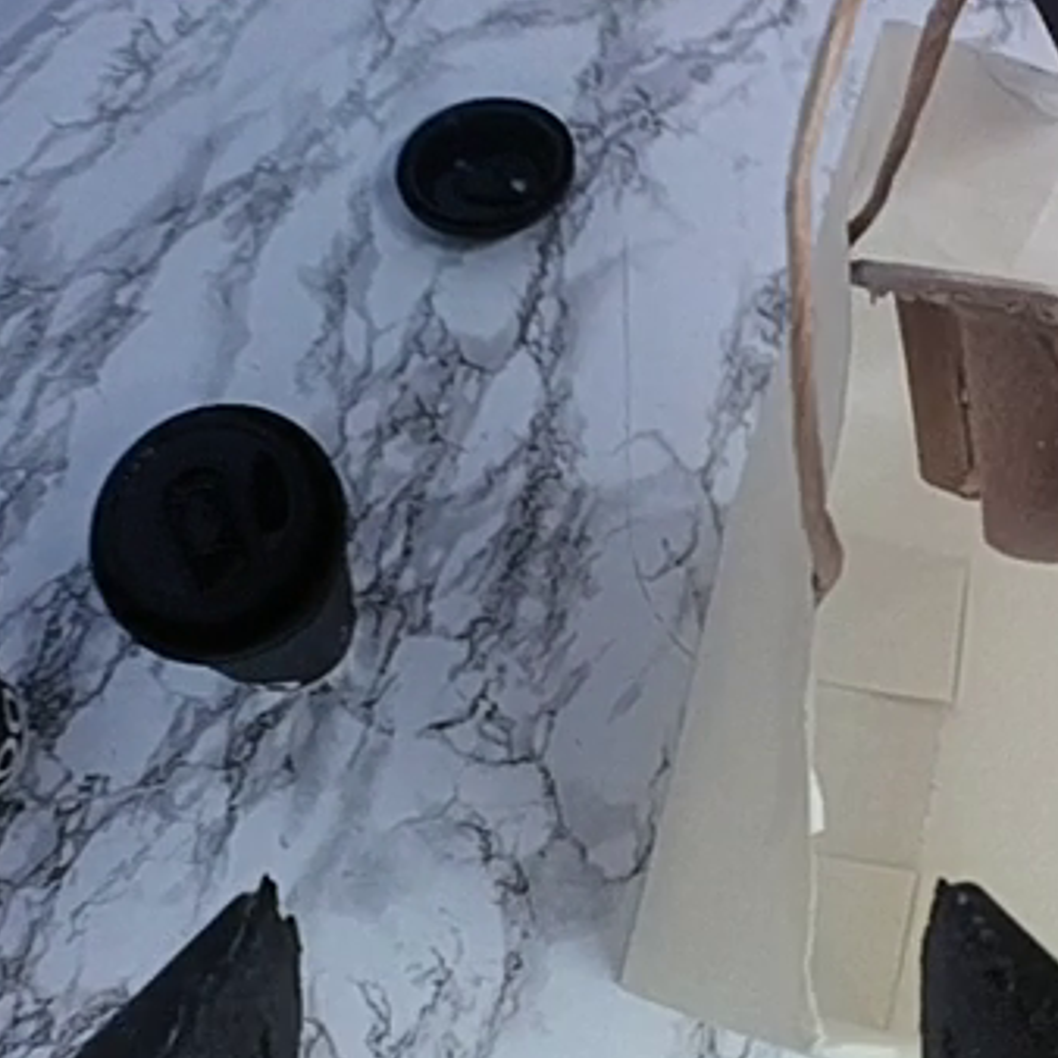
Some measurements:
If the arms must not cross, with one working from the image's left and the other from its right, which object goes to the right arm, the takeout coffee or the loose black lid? the loose black lid
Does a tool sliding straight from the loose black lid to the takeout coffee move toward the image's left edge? yes
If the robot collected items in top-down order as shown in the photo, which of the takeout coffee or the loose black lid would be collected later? the takeout coffee
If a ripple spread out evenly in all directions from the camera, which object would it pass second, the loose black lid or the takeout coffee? the loose black lid
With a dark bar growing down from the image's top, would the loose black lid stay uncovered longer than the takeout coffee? no
